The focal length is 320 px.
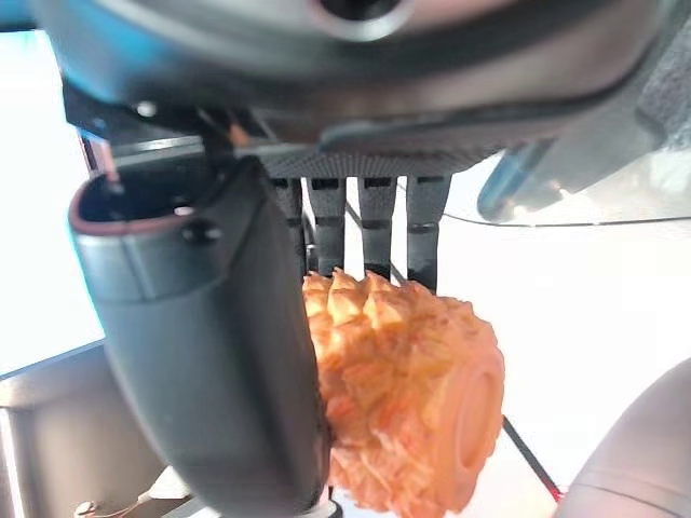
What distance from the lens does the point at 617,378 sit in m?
0.599

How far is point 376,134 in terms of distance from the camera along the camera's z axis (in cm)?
5.6

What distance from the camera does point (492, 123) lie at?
0.053 meters

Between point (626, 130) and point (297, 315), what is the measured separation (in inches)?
11.33

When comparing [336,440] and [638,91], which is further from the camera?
[638,91]

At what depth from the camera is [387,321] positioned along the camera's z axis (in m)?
0.123

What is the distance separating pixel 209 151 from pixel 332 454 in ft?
0.286

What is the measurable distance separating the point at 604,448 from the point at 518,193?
8.51 inches

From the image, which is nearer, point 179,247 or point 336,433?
point 179,247

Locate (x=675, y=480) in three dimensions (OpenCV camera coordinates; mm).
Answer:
(190, 121, 178)

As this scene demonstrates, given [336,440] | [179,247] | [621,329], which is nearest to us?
[179,247]

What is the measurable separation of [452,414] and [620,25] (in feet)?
0.324

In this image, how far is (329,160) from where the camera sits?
0.076m

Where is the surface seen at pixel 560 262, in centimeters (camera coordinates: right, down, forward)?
(41.2, -1.2, 61.4)

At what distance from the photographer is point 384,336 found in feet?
0.388

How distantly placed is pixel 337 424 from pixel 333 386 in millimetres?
12

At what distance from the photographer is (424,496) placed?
94 mm

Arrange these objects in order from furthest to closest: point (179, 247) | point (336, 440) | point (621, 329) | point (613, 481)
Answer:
point (621, 329), point (613, 481), point (336, 440), point (179, 247)

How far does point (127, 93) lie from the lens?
43 millimetres

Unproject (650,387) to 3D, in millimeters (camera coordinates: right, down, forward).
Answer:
(227, 88, 237)

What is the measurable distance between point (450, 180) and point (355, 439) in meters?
0.098

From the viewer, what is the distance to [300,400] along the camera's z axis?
6.9 centimetres
